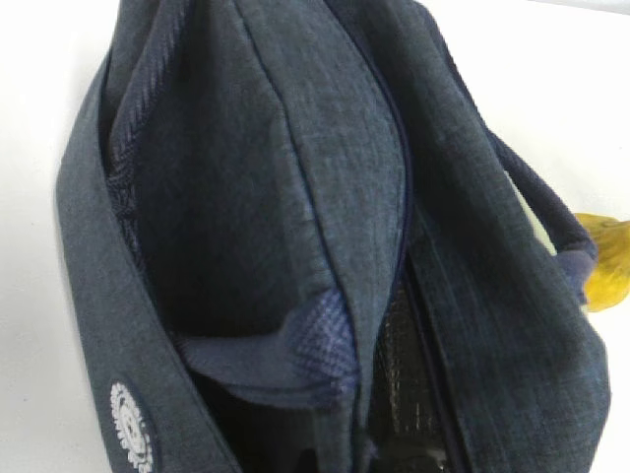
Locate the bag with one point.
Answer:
[295,197]

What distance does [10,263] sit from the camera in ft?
0.798

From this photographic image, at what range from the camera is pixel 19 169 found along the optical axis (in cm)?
25.8

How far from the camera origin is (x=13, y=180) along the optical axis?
255mm

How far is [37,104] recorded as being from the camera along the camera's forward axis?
270mm

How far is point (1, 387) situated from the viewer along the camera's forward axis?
22.8 centimetres

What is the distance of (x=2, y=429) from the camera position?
0.731ft
